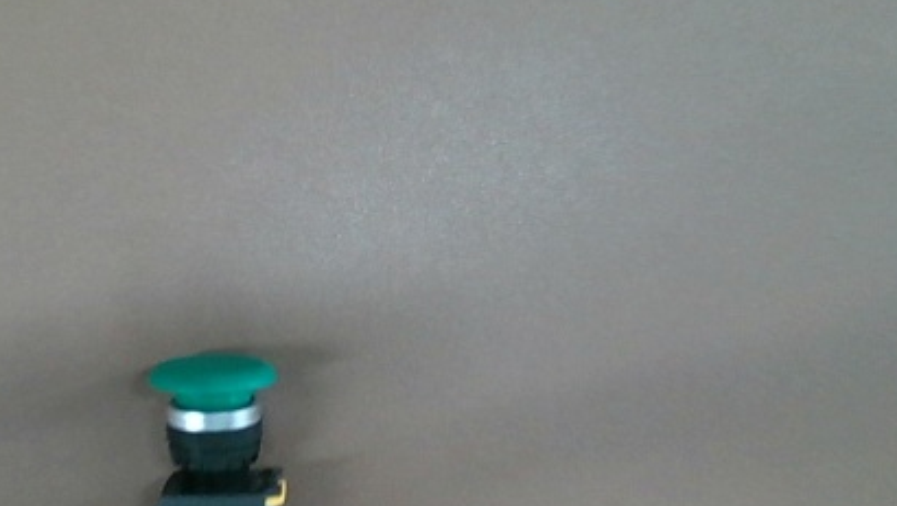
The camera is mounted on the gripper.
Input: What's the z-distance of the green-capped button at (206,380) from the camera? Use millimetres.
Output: I'd estimate 252 mm.
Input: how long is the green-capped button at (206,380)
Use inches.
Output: Estimated 1.4 in.
